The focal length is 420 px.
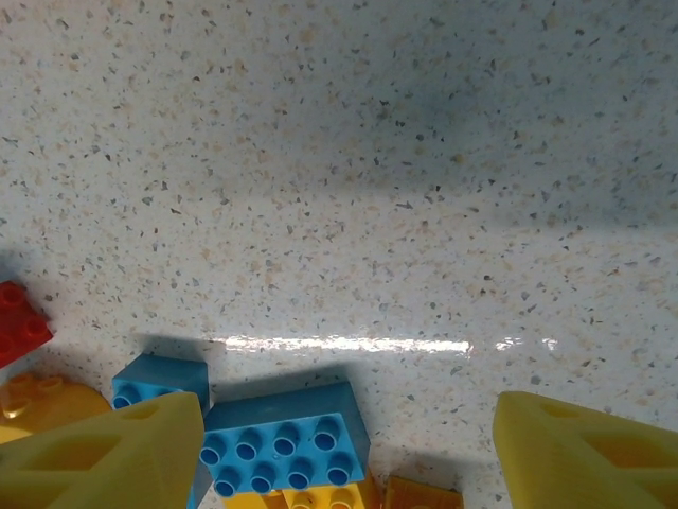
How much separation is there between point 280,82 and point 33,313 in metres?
0.15

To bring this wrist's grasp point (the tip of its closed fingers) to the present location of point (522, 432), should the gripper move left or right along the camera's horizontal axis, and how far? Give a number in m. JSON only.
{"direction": "right", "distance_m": 0.034}

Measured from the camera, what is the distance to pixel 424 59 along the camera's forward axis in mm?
127

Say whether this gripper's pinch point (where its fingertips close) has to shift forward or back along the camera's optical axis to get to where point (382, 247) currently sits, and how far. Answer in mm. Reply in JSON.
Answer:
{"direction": "forward", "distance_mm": 54}

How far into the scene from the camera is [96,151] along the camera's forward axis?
155 millimetres

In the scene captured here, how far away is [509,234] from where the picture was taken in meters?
0.14

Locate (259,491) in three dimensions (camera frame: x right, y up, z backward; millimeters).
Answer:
(-32, -92, -163)

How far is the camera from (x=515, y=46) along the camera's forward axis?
0.398ft

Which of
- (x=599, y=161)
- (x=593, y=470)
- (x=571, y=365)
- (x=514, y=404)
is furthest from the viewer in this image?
(x=571, y=365)

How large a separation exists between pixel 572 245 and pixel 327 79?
97mm

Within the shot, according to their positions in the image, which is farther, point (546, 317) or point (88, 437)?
point (546, 317)

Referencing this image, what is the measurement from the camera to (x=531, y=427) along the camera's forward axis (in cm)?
7.7

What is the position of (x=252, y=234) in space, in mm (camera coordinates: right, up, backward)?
(-33, 9, -154)

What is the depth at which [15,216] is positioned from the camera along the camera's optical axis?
0.560 feet

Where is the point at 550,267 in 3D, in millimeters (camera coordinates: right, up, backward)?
(71, -3, -139)

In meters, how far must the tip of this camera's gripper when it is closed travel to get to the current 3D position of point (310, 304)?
0.07

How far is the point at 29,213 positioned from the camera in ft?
0.56

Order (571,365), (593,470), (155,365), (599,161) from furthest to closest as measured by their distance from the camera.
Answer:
(155,365), (571,365), (599,161), (593,470)

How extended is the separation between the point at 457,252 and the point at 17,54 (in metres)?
0.17

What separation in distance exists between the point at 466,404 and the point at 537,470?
0.290 feet

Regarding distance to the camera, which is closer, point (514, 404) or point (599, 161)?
point (514, 404)

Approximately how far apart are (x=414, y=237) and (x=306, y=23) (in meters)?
0.08

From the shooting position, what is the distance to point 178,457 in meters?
0.08

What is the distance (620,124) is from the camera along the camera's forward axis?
123 millimetres

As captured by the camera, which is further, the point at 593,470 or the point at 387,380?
the point at 387,380

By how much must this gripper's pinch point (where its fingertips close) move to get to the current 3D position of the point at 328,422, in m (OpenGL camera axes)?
(-0.006, -0.025, -0.059)

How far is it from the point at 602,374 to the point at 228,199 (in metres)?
0.15
